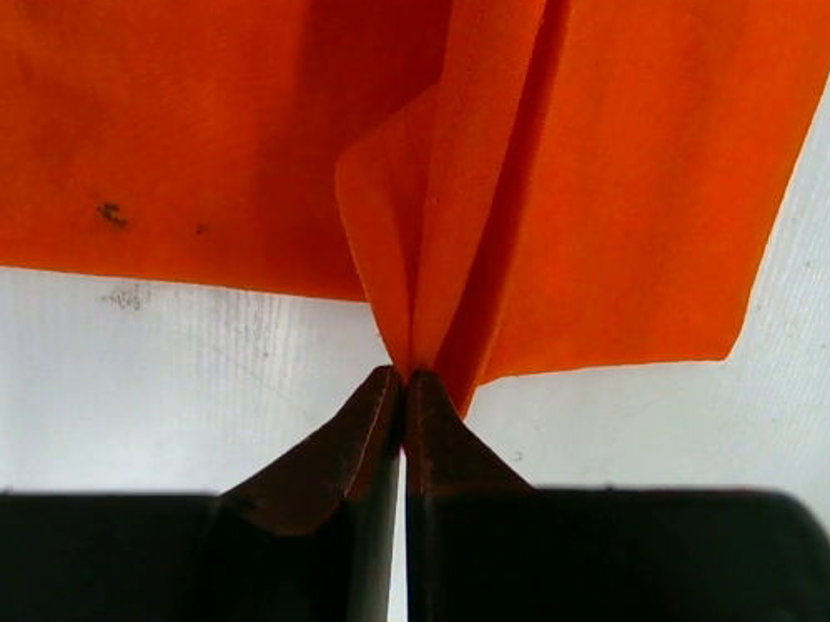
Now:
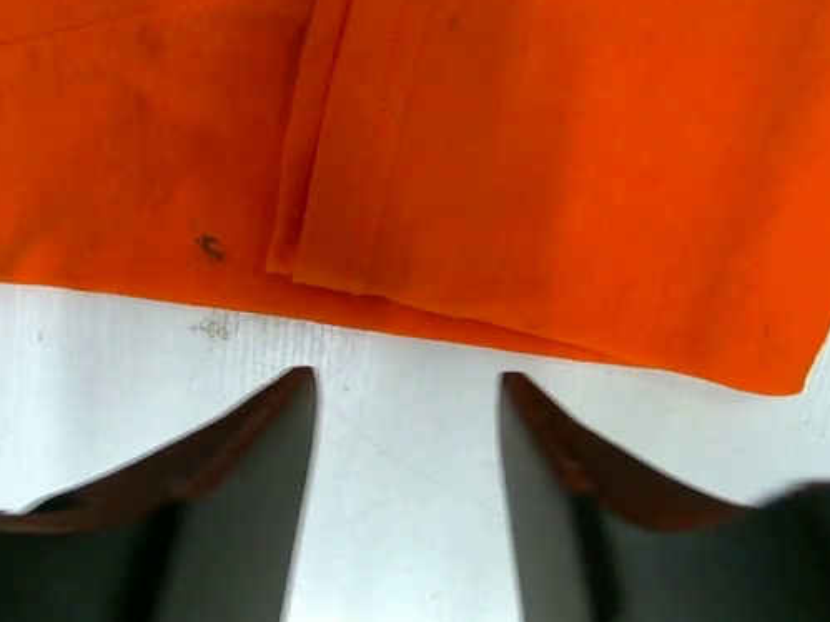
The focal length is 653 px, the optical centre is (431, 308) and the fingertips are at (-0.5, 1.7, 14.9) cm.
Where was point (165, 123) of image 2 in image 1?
[53, 87]
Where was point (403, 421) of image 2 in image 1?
[324, 384]
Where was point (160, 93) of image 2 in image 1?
[44, 55]
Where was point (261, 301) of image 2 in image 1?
[171, 269]
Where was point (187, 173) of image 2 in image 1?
[81, 140]
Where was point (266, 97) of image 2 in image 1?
[159, 58]
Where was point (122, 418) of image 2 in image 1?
[35, 394]
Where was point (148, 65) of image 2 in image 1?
[29, 25]
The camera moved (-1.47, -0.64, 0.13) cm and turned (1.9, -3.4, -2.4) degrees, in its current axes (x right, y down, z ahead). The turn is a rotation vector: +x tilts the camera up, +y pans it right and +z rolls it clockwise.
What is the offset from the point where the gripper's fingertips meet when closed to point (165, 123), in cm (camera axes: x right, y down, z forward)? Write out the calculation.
Same point in image 1: (53, 87)
Lens distortion: small
Corrected for the turn = (53, 87) rotated by (-1.9, 3.4, 2.4) degrees = (115, 103)
Shift in x = 115 − 165 = -50 px
Pixels from centre = 115 − 431 = -316 px
Depth = (focal length × move right − pixels from centre × move ahead) ÷ shift = (653 × (-1.47) − (-316) × 0.13) ÷ (-50) = (-959.91 − (-41.08)) ÷ (-50) = -918.83 ÷ (-50) = 18.4 cm
Right of the camera = (x − centre x) × depth ÷ focal length = (165 − 431) × 18.4 ÷ 653 = -7.5 cm
Down from the camera = (y − centre y) × depth ÷ focal length = (123 − 308) × 18.4 ÷ 653 = -5.2 cm
Offset = (right, down, depth) − fingertips = (-7.5, -5.2, 18.4) − (-0.5, 1.7, 14.9) = (-7.0, -6.9, 3.5) cm
Between the fingers? no
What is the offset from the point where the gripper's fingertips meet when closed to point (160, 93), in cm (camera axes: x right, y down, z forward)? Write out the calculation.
Same point in image 1: (44, 55)
Lens distortion: small
Corrected for the turn = (44, 55) rotated by (-1.9, 3.4, 2.4) degrees = (109, 73)
Shift in x = 109 − 160 = -51 px
Pixels from centre = 109 − 431 = -322 px
Depth = (focal length × move right − pixels from centre × move ahead) ÷ shift = (653 × (-1.47) − (-322) × 0.13) ÷ (-51) = (-959.91 − (-41.86)) ÷ (-51) = -918.05 ÷ (-51) = 18.0 cm
Right of the camera = (x − centre x) × depth ÷ focal length = (160 − 431) × 18.0 ÷ 653 = -7.5 cm
Down from the camera = (y − centre y) × depth ÷ focal length = (93 − 308) × 18.0 ÷ 653 = -5.9 cm
Offset = (right, down, depth) − fingertips = (-7.5, -5.9, 18.0) − (-0.5, 1.7, 14.9) = (-7.0, -7.6, 3.1) cm
Between the fingers? no
